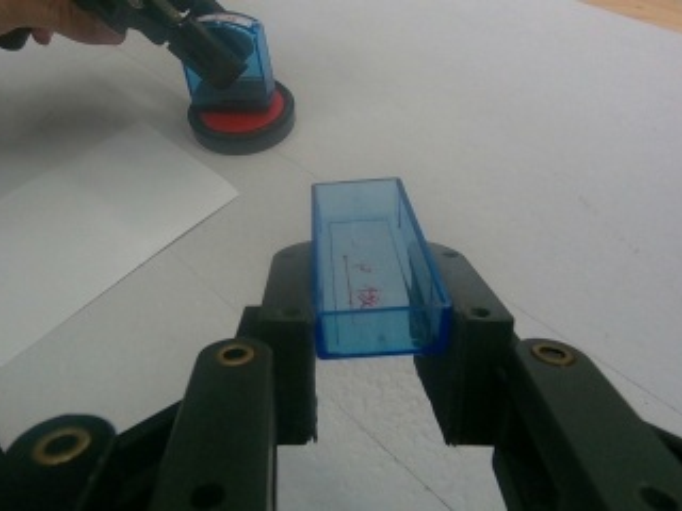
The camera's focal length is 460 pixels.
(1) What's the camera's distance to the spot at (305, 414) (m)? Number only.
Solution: 0.078
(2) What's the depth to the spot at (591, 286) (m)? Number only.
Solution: 0.228
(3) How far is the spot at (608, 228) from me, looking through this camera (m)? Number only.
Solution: 0.248
